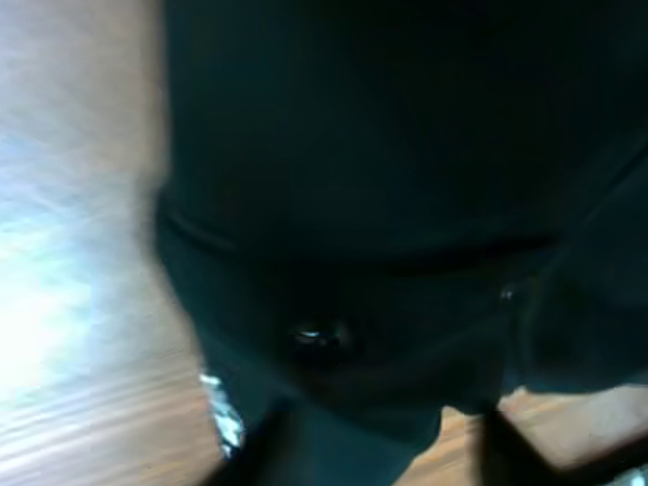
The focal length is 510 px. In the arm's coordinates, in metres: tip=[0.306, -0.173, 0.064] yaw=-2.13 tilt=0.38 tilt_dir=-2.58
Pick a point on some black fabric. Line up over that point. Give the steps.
Black fabric: pixel (499, 148)
Where the gripper would land: (305, 221)
Gap right in the image ≈ 0.062 m
Gap up in the image ≈ 0.016 m
Image right, in the arm's axes = (cos(yaw), sin(yaw)) = (cos(-2.13), sin(-2.13)) = (-0.531, -0.848)
Image up, in the arm's axes = (-sin(yaw), cos(yaw)) = (0.848, -0.531)
Move = gap right · image right + gap up · image up = 0.062 · (-0.531, -0.848) + 0.016 · (0.848, -0.531) = (-0.019, -0.061) m
New position = tip + move = (0.306, -0.173) + (-0.019, -0.061) = (0.287, -0.234) m
Distance to move = √((-0.019)² + (-0.061)²) = 0.064 m
Lined up before the move (within 0.02 m)? 0.064 ≥ 0.02, so no
